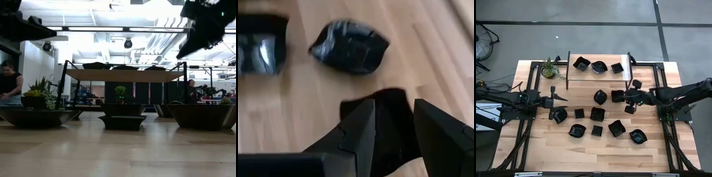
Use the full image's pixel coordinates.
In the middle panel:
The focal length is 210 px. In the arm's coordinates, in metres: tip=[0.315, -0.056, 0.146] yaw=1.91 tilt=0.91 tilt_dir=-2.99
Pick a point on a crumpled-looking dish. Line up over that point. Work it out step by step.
Crumpled-looking dish: pixel (350, 46)
Spot straight below the gripper: (353, 153)
Offset right in the image ≈ -0.014 m
Offset up in the image ≈ 0.130 m
Image right, in the arm's axes = (cos(yaw), sin(yaw)) = (cos(1.91), sin(1.91)) = (-0.333, 0.943)
Image up, in the arm's axes = (-sin(yaw), cos(yaw)) = (-0.943, -0.333)
Move = offset right × image right + offset up × image up = -0.014 × (-0.333, 0.943) + 0.130 × (-0.943, -0.333) = (-0.118, -0.056) m
Target = tip + move = (0.315, -0.056) + (-0.118, -0.056) = (0.197, -0.112) m
Length of the move = √((-0.118)² + (-0.056)²) = 0.131 m
Lined up before the move (within 0.02 m)? 0.131 ≥ 0.02, so no
